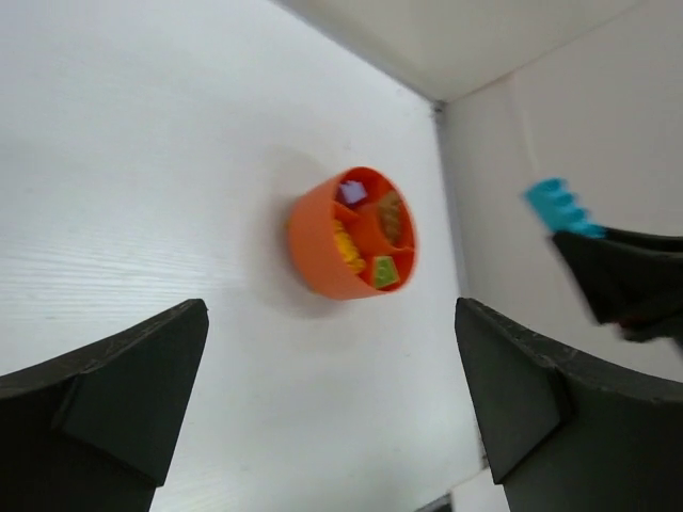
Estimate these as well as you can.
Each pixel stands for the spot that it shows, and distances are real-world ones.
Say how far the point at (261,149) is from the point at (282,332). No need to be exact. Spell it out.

Twenty-two centimetres.

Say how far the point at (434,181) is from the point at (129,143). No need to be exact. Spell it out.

Fifty-five centimetres.

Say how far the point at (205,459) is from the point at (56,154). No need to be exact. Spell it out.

Thirty centimetres.

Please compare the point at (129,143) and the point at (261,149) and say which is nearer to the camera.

The point at (129,143).

